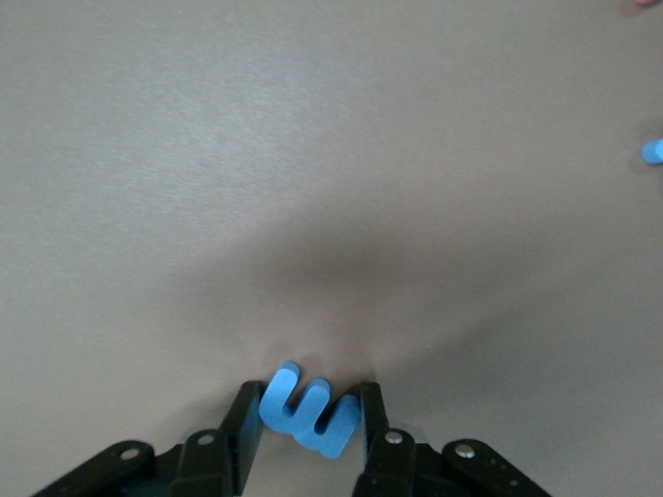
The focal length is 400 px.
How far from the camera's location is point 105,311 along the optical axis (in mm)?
151

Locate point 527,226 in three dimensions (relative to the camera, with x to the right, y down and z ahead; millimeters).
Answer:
(74, -10, 154)

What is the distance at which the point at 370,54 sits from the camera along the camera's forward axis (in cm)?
14.4

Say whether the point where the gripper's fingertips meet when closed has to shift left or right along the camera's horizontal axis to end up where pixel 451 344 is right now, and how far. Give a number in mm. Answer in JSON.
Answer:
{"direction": "right", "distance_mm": 56}

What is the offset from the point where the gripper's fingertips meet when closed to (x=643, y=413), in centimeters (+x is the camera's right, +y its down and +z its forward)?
(13.8, 0.4, 0.0)

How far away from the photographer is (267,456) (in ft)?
0.526

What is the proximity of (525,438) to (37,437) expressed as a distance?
19.5 cm

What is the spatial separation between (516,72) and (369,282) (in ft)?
0.310

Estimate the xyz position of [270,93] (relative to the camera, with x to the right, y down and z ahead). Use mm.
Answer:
(-23, -57, 144)

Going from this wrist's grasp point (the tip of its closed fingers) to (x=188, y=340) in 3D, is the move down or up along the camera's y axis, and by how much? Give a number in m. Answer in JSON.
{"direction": "up", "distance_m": 0.029}

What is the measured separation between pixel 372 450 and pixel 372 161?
97mm

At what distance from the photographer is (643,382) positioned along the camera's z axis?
6.41 inches

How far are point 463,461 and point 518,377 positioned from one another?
70 mm

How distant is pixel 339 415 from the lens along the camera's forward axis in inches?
5.98

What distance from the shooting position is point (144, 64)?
0.141 m

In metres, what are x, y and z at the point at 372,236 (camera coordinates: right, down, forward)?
(0.014, -0.006, 0.152)

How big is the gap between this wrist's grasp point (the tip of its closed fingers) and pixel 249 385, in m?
0.027

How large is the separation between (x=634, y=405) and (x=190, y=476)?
173mm

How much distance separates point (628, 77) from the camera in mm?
148

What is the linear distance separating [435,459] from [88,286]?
0.442ft

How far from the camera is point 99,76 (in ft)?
0.464

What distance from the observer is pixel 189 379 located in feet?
0.509
